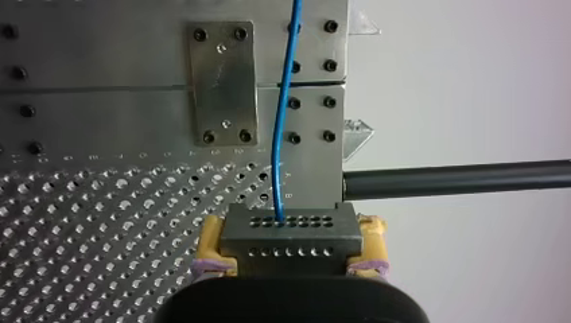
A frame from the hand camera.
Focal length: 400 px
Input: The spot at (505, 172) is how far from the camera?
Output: ~416 mm
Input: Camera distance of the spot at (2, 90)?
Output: ~315 mm
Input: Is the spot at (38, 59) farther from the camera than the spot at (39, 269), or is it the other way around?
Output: the spot at (39, 269)
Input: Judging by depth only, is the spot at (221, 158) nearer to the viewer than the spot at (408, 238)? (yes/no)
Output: yes
